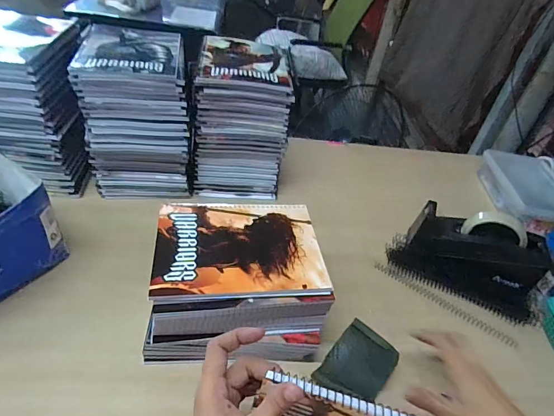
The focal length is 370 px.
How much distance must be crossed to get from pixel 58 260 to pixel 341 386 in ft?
1.417

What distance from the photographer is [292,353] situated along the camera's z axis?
0.449 meters

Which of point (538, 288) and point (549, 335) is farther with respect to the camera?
point (538, 288)

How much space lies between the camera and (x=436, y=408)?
0.372 m

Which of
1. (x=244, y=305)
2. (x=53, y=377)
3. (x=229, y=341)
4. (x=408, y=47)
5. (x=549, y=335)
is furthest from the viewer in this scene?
(x=408, y=47)

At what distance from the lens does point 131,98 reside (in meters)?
0.576

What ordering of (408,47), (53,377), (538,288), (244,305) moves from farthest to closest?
(408,47)
(538,288)
(53,377)
(244,305)

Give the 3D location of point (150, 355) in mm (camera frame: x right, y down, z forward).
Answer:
(-155, 180, 450)

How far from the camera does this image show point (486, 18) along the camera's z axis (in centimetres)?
121.2

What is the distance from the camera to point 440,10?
150.1 cm

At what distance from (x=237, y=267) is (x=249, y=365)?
123 millimetres

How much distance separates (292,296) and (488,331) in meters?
0.355

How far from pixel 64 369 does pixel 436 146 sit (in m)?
1.351

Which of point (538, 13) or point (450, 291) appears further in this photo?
point (538, 13)

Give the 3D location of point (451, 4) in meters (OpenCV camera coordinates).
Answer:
(0.673, -0.783, 1.420)

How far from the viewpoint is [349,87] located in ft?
8.753

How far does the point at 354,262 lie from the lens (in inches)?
25.00

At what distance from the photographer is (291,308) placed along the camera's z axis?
1.370ft

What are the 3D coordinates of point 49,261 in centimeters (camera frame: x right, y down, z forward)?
(-32.3, 7.6, 52.3)

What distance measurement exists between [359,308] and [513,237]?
28.6cm

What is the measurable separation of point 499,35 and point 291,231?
41.44 inches

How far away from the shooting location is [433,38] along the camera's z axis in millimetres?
1534

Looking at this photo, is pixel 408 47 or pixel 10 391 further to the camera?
pixel 408 47
